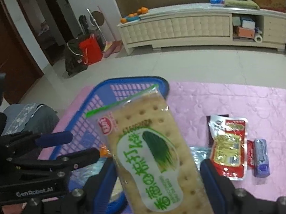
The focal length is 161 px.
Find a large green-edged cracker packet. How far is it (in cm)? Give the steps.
Location: (148, 130)
Edge pixels: (120, 182), (189, 148)
Size in pixels = √((189 - 120)² + (182 - 148)²) = 77 px
Actual size ≈ 5.9 cm
Distance from the camera = focal length × actual size / size in pixels = 161 × 5.9 / 77 = 12.3 cm
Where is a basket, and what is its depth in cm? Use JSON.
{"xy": [132, 80], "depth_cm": 31.5}
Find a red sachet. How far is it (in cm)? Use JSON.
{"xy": [230, 151], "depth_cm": 27.8}
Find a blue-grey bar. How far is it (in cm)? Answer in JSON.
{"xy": [261, 157], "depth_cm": 25.0}
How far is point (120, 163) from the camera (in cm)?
11.6
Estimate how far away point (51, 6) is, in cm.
207.1
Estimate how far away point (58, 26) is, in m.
2.451
